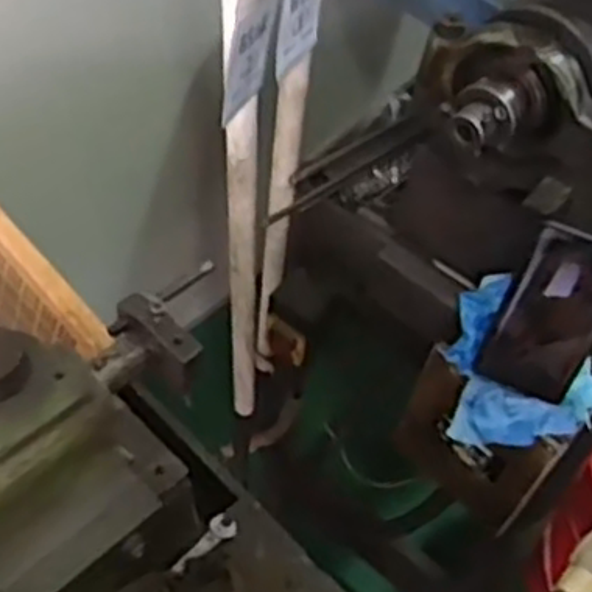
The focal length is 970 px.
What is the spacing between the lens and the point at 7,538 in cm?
55.6

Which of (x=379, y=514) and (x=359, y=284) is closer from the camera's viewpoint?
(x=359, y=284)

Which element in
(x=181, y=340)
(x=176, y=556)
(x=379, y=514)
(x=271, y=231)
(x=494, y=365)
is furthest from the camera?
(x=379, y=514)

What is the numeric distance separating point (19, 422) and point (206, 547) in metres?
0.240

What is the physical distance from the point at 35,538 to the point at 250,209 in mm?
393

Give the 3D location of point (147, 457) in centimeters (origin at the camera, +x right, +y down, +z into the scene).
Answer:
(-9.5, 10.3, 62.9)

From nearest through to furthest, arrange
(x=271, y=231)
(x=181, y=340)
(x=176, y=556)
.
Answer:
(x=181, y=340)
(x=176, y=556)
(x=271, y=231)

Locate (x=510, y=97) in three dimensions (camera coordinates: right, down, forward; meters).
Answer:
(0.155, -0.144, 0.696)

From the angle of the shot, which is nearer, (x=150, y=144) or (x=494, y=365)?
(x=494, y=365)

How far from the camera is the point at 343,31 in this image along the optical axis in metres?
1.522

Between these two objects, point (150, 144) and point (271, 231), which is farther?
point (150, 144)

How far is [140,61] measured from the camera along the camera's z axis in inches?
43.49

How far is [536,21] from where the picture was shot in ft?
2.256

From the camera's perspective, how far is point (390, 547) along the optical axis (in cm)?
133.9

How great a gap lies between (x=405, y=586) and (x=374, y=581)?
0.049m

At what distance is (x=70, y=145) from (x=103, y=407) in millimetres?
647

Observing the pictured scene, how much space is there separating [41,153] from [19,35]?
154 mm

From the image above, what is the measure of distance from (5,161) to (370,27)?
0.668 m

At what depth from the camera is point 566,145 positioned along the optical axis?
0.718m

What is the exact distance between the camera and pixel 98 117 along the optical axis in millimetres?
1118

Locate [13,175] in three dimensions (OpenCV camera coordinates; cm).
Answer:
(-31.3, -13.4, 106.7)

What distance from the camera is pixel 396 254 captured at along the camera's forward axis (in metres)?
0.881

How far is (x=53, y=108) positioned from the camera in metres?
1.062
